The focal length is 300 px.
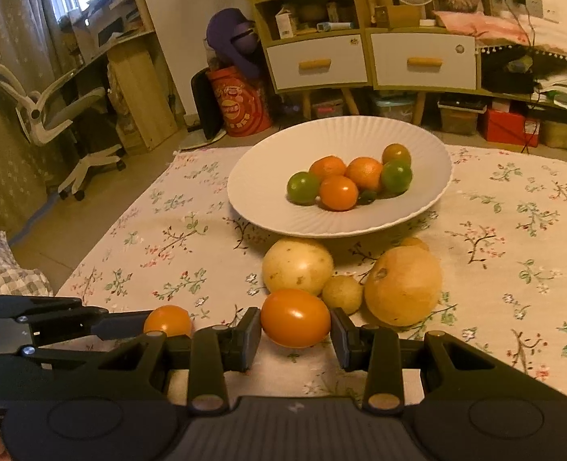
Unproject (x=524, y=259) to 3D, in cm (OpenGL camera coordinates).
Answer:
(18.5, -2.0, -17.5)

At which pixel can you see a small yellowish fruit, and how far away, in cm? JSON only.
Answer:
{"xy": [343, 294], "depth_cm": 18.7}

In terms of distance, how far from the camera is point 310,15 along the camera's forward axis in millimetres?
950

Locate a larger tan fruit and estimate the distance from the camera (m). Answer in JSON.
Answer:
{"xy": [403, 286], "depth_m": 0.158}

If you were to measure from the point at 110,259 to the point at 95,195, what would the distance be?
142.5 centimetres

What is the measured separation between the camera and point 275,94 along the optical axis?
4.378 feet

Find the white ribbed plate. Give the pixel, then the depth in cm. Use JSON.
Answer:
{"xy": [257, 174], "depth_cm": 30.4}

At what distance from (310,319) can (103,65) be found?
1866 millimetres

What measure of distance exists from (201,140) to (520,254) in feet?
4.869

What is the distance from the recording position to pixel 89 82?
4.682 feet

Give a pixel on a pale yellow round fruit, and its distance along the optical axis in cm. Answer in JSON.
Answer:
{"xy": [297, 265], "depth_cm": 19.8}

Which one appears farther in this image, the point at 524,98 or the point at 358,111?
the point at 358,111

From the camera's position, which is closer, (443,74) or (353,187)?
(353,187)

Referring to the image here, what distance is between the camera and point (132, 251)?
0.306 m

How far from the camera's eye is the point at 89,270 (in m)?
0.302

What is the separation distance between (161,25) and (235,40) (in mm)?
692

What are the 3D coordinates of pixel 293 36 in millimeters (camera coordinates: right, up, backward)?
(30, 730, -951)

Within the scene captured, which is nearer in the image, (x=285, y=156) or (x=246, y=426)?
(x=246, y=426)

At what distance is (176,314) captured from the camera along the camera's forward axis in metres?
0.185

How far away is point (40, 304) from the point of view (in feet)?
0.490

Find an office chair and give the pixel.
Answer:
(36,114)

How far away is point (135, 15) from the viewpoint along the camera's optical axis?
1317 mm
